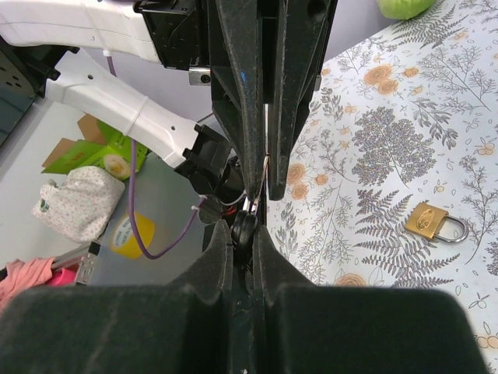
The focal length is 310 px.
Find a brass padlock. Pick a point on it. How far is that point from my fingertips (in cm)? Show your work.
Where the fingertips would meet: at (246, 229), depth: about 14.9 cm
Brass padlock: at (426, 221), depth: about 33.5 cm
Ahead = object depth - fingertip depth = 33.5 - 14.9 = 18.6 cm
Right of the fingertips: about 19.7 cm
Down from the fingertips: about 1.5 cm
Total distance = sqrt(ahead^2 + right^2 + down^2) = sqrt(18.6^2 + 19.7^2 + 1.5^2) = 27.1 cm
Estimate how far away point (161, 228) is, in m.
0.67
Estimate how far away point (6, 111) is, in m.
2.06
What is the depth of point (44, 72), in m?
0.35
